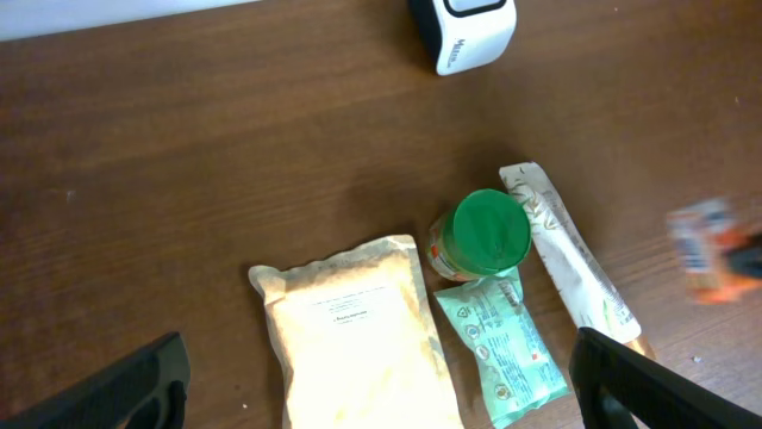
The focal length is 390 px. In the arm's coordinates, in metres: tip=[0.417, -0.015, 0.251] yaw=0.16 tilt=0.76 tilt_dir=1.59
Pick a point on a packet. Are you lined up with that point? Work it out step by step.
Packet: at (350, 322)
Where the gripper would land, going straight down: (341, 338)
Offset right in the image ≈ 0.007 m
Offset up in the image ≈ 0.013 m
Image right, in the arm's axes = (cos(yaw), sin(yaw)) = (cos(0.16), sin(0.16)) = (0.987, 0.159)
Image up, in the arm's axes = (-sin(yaw), cos(yaw)) = (-0.159, 0.987)
Move = offset right × image right + offset up × image up = 0.007 × (0.987, 0.159) + 0.013 × (-0.159, 0.987) = (0.005, 0.014) m
Goal = tip + move = (0.417, -0.015) + (0.005, 0.014) = (0.422, -0.001) m
Length of the move = √(0.005² + 0.014²) = 0.015 m
Lined up (within 0.02 m)? 0.015 < 0.02, so yes
